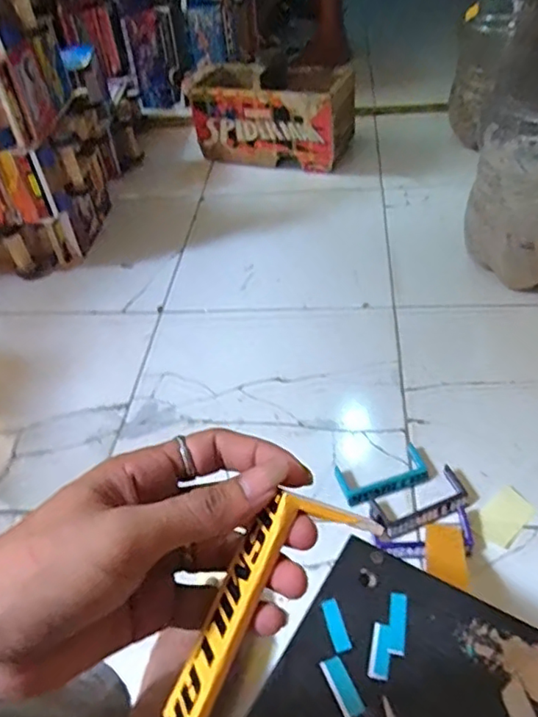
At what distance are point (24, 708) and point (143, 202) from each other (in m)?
1.058

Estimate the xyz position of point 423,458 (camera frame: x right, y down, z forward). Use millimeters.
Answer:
(192, 124, 713)

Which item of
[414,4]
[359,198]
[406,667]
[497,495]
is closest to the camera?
[406,667]

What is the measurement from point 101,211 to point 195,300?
34.1cm

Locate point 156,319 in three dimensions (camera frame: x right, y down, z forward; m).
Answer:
(-0.191, -0.067, 0.978)

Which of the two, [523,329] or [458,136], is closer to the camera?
[523,329]

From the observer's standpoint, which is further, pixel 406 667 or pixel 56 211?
pixel 56 211

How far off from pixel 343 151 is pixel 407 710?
1.127 meters

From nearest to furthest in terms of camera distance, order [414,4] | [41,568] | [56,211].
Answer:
1. [41,568]
2. [56,211]
3. [414,4]

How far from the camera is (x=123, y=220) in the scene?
3.967 feet

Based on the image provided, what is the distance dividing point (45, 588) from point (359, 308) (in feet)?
2.583

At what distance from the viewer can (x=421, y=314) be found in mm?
906

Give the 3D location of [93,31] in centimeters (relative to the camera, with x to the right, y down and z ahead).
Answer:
(-43.7, -81.7, 143.4)

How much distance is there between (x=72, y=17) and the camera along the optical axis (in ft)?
4.497

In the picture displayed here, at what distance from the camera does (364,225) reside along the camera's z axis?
3.606 ft

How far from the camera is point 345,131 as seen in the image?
4.066ft

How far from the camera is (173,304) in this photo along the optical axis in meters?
0.999

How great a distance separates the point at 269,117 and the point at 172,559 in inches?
43.93

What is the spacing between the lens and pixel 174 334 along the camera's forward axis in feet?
3.102

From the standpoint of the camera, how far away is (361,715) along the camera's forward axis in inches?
16.33

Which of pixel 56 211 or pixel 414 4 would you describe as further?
pixel 414 4

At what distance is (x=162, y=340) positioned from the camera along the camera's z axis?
3.075 ft

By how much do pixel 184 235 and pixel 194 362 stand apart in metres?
0.355
